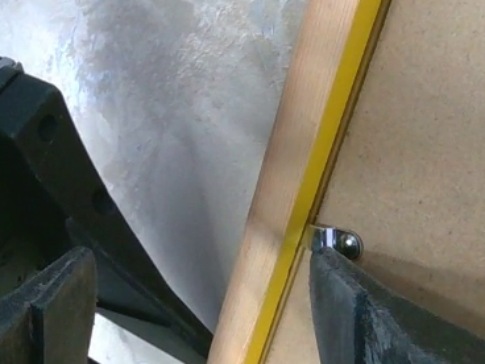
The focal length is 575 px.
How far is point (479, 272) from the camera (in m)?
0.120
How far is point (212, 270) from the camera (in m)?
0.213
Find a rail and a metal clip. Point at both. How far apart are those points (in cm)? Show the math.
Rail: at (301, 137), depth ≈ 14.6 cm
Metal clip: at (339, 241), depth ≈ 14.7 cm
Gap across the image ≈ 2.8 cm
Depth gap = 14.7 - 14.6 = 0.1 cm
Distance = sqrt(gap across the image^2 + depth gap^2) = sqrt(2.8^2 + 0.1^2) = 2.8 cm
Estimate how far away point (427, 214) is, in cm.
12.8
